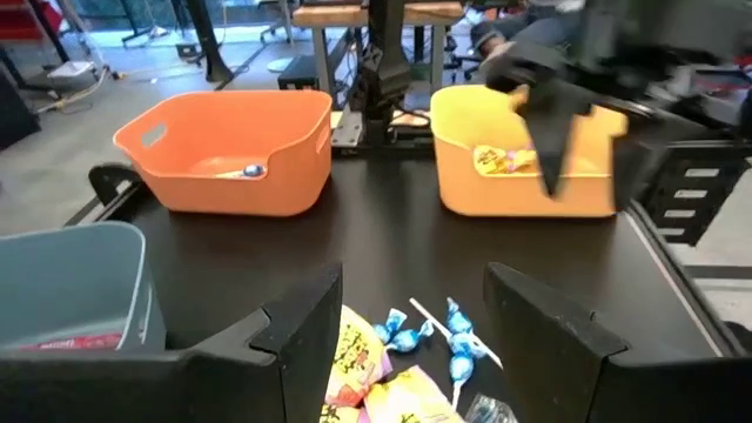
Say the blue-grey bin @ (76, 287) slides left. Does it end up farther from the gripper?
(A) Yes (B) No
A

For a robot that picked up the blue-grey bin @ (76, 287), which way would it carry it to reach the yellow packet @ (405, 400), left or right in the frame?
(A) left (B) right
B

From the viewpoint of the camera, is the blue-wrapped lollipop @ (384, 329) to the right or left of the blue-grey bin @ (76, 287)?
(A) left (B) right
B

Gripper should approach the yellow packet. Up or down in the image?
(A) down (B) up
A

